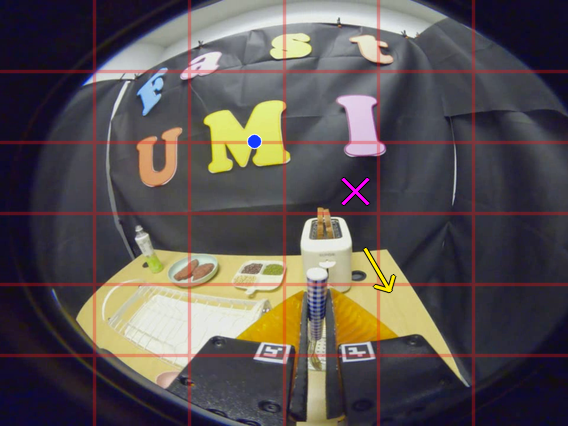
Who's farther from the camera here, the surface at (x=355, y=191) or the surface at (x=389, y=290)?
the surface at (x=355, y=191)
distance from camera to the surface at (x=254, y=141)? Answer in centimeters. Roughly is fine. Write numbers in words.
sixty-eight centimetres
